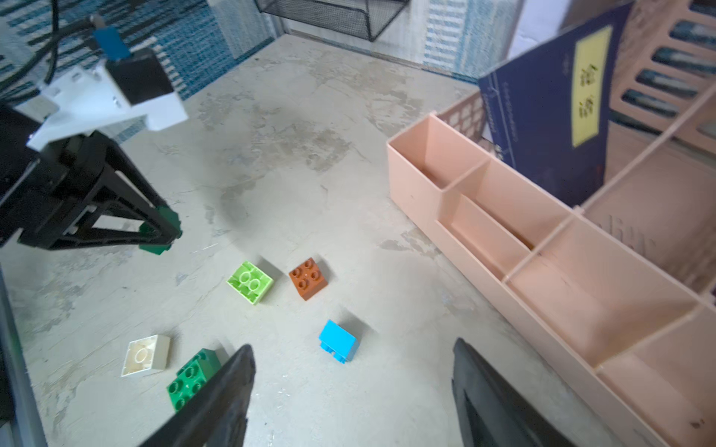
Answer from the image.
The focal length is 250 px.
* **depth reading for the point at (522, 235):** 252 millimetres
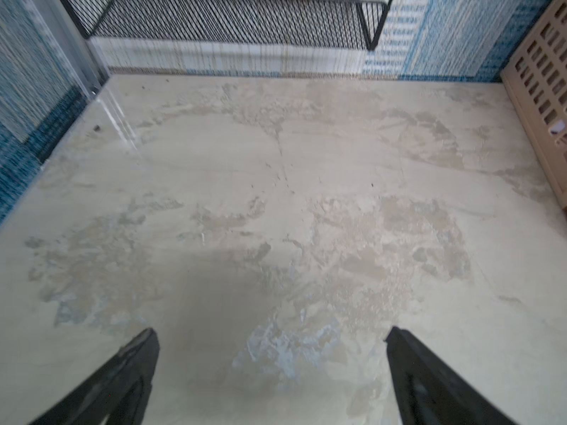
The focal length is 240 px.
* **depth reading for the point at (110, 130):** 276 millimetres
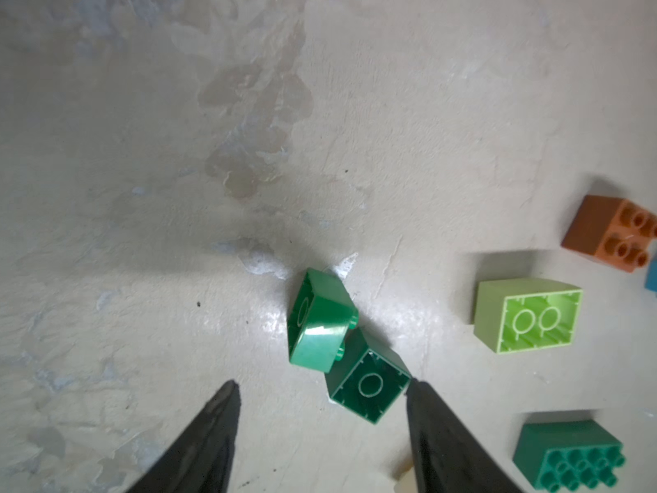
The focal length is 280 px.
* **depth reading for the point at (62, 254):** 118 millimetres
